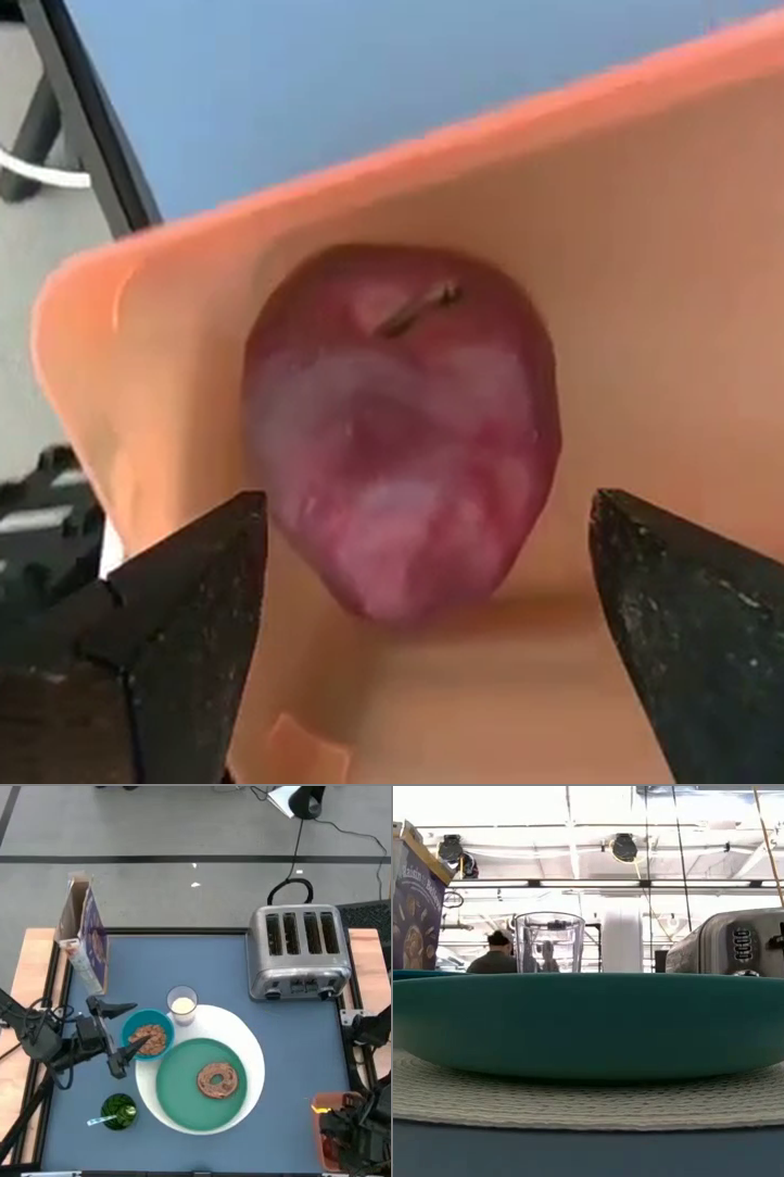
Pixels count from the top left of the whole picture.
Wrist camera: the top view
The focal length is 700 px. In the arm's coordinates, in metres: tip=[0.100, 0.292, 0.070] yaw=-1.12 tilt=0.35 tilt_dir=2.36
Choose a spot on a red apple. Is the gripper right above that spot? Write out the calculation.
Red apple: at (399, 439)
Spot straight below the gripper: (467, 418)
Error right in the image: about -0.013 m
Error up in the image: about -0.004 m
Image right, in the arm's axes = (cos(yaw), sin(yaw)) = (cos(-1.12), sin(-1.12)) = (0.436, -0.900)
Image up, in the arm's axes = (-sin(yaw), cos(yaw)) = (0.900, 0.436)
Move = error right * image right + error up * image up = -0.013 * (0.436, -0.900) + (-0.004) * (0.900, 0.436) = (-0.009, 0.010) m
Target = tip + move = (0.100, 0.292) + (-0.009, 0.010) = (0.091, 0.302) m
Length of the move = sqrt((-0.009)^2 + 0.010^2) = 0.013 m
Lined up (within 0.02 m)? 0.013 < 0.02, so yes
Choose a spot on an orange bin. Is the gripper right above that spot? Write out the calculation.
Orange bin: at (747, 286)
Spot straight below the gripper: (467, 418)
Error right in the image: about 0.050 m
Error up in the image: about 0.019 m
Image right, in the arm's axes = (cos(yaw), sin(yaw)) = (cos(-1.12), sin(-1.12)) = (0.436, -0.900)
Image up, in the arm's axes = (-sin(yaw), cos(yaw)) = (0.900, 0.436)
Move = error right * image right + error up * image up = 0.050 * (0.436, -0.900) + 0.019 * (0.900, 0.436) = (0.039, -0.037) m
Target = tip + move = (0.100, 0.292) + (0.039, -0.037) = (0.139, 0.255) m
Length of the move = sqrt(0.039^2 + (-0.037)^2) = 0.054 m
Lined up (within 0.02 m)? 0.054 >= 0.02, so no
